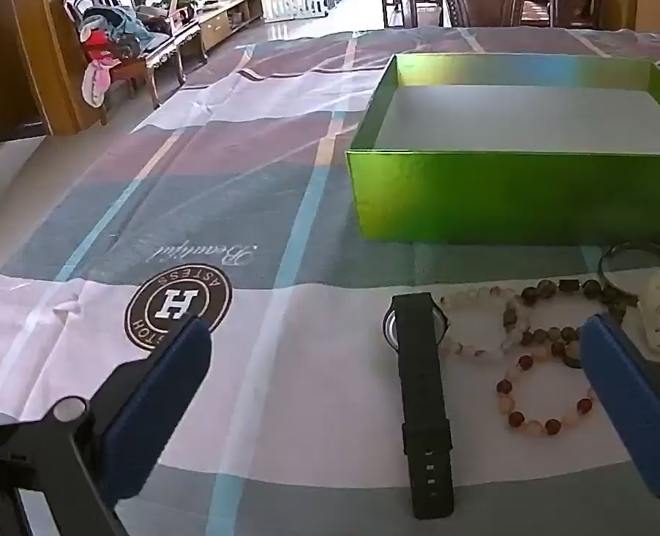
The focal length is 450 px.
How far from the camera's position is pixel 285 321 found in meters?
0.276

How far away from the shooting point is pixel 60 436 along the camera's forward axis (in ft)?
0.203

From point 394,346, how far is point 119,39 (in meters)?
2.995

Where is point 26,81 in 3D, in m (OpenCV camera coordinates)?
(-2.406, -1.263, 2.674)

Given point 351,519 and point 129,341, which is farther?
point 129,341

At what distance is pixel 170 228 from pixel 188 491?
9.13 inches

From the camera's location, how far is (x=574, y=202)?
0.823ft

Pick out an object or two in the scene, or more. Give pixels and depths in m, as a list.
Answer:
- dining worktop [261,162]: 0.429 m

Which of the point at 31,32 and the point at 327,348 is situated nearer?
the point at 327,348

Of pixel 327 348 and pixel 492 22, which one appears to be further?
pixel 492 22

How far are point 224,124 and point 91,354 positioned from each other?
1.099 ft

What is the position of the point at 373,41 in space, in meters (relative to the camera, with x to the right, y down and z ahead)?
(0.068, -0.385, 0.697)

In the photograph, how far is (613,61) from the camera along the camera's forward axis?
34.3cm

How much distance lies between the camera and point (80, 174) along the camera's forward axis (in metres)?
2.296

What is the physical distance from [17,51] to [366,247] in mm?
3582

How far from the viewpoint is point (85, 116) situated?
109.97 inches

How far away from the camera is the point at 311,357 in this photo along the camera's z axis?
0.829ft

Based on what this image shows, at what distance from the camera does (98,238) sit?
0.376 m
